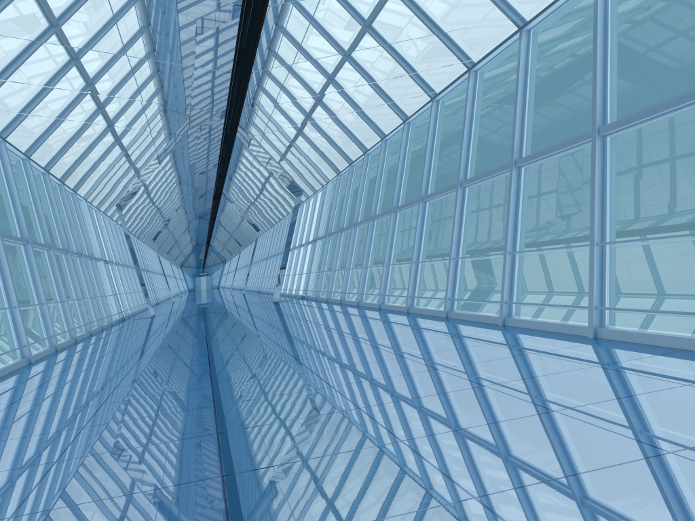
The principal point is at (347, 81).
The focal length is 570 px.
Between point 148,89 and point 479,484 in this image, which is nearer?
point 479,484

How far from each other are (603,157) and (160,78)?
5830mm

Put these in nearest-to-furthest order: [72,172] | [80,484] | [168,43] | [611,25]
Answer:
[80,484], [168,43], [72,172], [611,25]

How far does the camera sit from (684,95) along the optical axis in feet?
18.8

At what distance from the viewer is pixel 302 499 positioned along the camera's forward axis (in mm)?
2617

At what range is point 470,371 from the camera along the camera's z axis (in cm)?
507

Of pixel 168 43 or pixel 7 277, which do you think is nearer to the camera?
pixel 168 43

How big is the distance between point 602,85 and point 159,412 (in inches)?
235

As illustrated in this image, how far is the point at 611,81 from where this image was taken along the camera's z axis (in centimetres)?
4701

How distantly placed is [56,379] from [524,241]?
3249 cm

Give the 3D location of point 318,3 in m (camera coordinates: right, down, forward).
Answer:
(-0.31, -0.83, 6.08)

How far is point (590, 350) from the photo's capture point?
5.42 m

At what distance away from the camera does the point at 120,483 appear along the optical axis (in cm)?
312

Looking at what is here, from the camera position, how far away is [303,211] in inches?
951

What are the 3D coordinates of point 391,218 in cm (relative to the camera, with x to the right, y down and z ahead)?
(110, 340, 1421)

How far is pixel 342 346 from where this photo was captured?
763cm

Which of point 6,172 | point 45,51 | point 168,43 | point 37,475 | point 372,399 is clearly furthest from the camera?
point 6,172

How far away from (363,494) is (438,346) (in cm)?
434

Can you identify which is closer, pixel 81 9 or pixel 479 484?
pixel 479 484

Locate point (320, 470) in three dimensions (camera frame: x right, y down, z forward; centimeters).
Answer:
(-14, 201, 297)

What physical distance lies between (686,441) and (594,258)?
3728 millimetres

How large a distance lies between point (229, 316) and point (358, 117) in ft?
26.7

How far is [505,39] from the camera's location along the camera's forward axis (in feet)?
32.8
